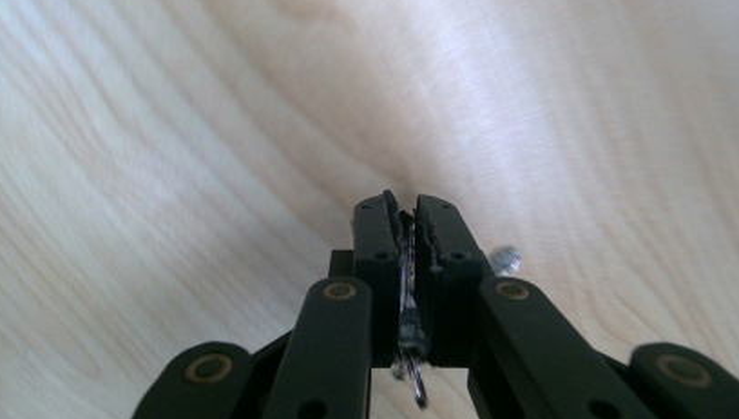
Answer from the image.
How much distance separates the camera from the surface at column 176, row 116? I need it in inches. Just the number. 4.3
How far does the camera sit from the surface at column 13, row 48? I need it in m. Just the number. 0.104
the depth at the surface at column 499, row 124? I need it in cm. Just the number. 11.4
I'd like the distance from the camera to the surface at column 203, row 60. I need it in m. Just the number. 0.106
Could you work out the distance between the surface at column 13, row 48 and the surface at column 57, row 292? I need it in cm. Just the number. 7.3
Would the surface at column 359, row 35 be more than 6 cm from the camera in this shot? Yes
